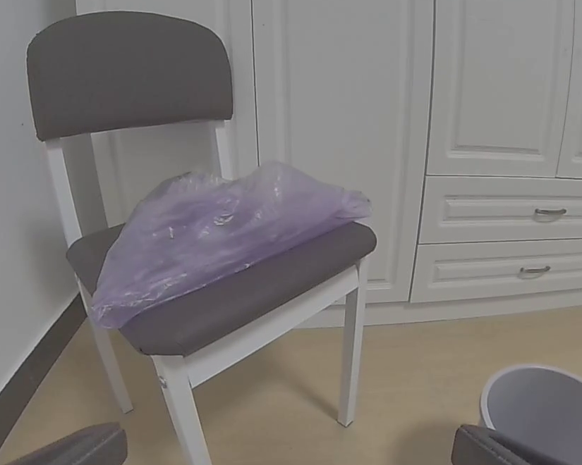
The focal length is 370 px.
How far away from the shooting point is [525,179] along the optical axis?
86.8cm

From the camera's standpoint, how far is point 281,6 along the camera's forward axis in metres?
0.71

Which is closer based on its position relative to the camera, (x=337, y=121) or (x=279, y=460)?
(x=279, y=460)

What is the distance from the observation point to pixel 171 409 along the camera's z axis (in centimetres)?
37.3

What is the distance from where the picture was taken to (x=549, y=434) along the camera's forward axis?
503mm

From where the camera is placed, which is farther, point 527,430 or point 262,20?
point 262,20

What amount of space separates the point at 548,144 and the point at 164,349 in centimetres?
101.0

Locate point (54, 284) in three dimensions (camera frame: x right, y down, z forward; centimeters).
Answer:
(-69.5, 14.8, 94.9)

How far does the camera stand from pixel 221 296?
37.2 centimetres

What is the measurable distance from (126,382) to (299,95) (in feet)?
2.65

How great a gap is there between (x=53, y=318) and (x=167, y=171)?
0.56 meters

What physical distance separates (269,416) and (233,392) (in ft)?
0.38

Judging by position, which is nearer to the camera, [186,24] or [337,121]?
[186,24]

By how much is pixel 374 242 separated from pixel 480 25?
612 mm

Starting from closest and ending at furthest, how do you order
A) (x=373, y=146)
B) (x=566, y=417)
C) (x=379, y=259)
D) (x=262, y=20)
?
(x=566, y=417) → (x=262, y=20) → (x=373, y=146) → (x=379, y=259)

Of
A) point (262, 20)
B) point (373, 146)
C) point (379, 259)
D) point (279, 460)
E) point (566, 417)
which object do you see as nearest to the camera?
point (566, 417)

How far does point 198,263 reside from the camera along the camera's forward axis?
1.210 ft

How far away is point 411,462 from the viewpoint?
0.61 metres

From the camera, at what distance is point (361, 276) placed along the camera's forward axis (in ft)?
1.91

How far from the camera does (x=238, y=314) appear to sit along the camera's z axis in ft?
1.20

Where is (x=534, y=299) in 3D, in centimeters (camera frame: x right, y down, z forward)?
(78.2, 20.6, 102.8)

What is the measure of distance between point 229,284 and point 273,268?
0.193 feet

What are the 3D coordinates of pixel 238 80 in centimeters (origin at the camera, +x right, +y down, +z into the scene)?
(-11.5, -33.4, 76.5)
